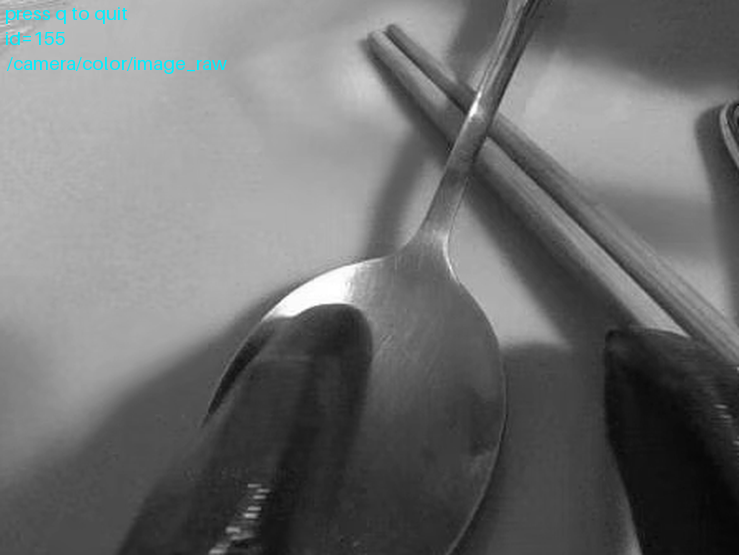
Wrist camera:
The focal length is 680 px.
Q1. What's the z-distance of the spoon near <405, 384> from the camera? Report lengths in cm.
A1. 10.7 centimeters

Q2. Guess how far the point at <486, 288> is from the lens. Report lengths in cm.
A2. 11.6 centimeters

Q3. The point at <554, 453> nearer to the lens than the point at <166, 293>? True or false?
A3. true

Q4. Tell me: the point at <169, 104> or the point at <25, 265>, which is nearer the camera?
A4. the point at <25, 265>

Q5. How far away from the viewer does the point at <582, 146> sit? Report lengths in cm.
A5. 13.7 centimeters

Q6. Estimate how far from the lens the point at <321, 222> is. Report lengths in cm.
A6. 12.7 centimeters

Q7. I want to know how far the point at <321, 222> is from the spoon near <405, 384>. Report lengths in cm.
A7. 3.7 centimeters

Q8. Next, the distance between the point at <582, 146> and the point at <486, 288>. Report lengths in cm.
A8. 4.3 centimeters

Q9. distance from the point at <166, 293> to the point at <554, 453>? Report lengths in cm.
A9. 7.0 centimeters

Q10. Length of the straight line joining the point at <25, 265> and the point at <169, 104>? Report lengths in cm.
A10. 4.4 centimeters

